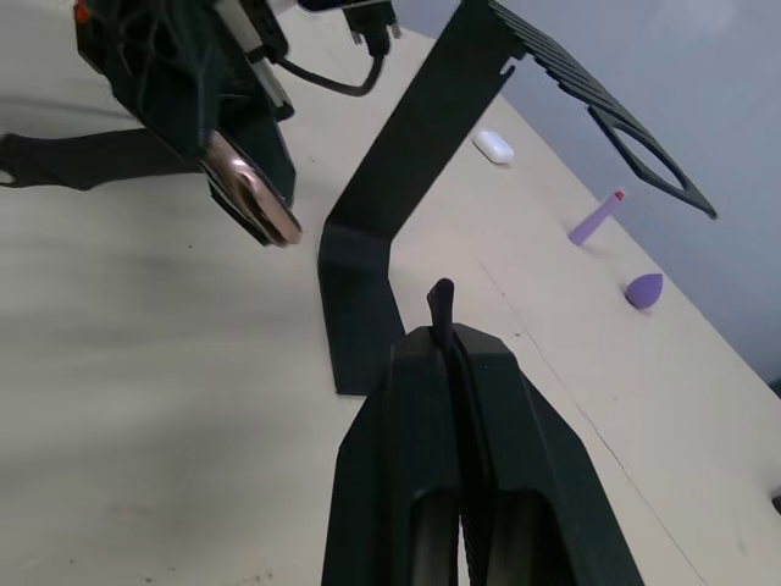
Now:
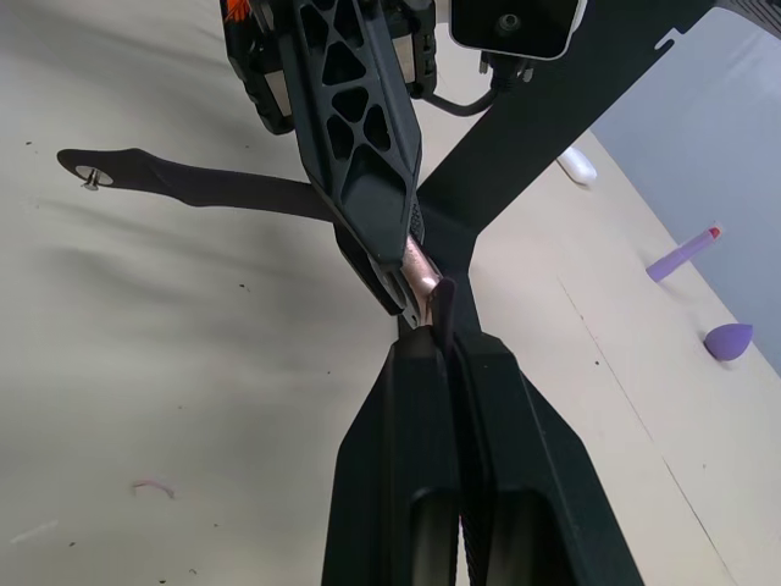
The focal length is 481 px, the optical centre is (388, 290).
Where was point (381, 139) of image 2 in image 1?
moved
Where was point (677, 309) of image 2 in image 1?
[598, 267]
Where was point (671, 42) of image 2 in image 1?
[513, 67]
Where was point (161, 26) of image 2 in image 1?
[71, 94]
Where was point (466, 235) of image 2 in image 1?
[381, 243]
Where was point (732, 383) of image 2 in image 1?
[651, 327]
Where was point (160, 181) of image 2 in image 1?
moved
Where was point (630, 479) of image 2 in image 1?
hidden
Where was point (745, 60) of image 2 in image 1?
[640, 21]
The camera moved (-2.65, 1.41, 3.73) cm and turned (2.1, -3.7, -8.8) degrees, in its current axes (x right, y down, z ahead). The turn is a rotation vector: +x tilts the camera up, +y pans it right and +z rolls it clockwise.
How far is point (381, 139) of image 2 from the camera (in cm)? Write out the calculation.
Same point in image 1: it moved, so can't triangulate
Estimated depth ~ 10.6 cm
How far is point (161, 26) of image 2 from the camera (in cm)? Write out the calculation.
Same point in image 1: (71, 94)
Lens distortion: small
Corrected for the turn = (71, 94) rotated by (-2.1, 3.7, 8.8) degrees = (148, 80)
Parallax in y = 80 - 26 = 54 px
Pixels from centre = 80 - 290 = -210 px
Depth = (focal length * move down - pixels from centre * move ahead) / parallax = (481 * 1.41 - (-210) * 3.73) / 54 = (678.21 - (-783.3)) / 54 = 1461.51 / 54 = 27.1 cm
